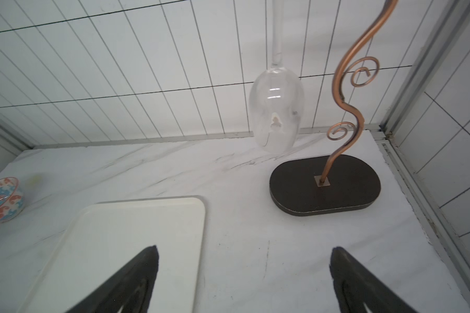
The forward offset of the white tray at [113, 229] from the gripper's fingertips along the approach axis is 20.1 cm.
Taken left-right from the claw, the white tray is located 27.5 cm to the left.
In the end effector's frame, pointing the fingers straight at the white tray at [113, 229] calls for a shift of 27.5 cm to the left and 20.6 cm down.
